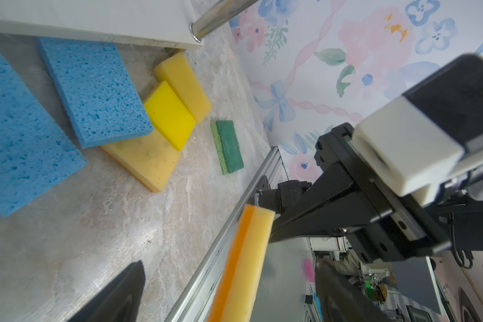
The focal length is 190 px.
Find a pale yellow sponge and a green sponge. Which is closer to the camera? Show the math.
Pale yellow sponge: pixel (173, 71), depth ~ 32.7 cm
Green sponge: pixel (230, 160), depth ~ 44.0 cm
Compare the depths: 32.7 < 44.0
Closer to the camera: pale yellow sponge
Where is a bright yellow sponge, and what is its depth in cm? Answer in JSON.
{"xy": [171, 118], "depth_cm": 30.5}
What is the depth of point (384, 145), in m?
0.082
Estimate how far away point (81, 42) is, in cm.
21.8
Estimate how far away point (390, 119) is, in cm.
8.2
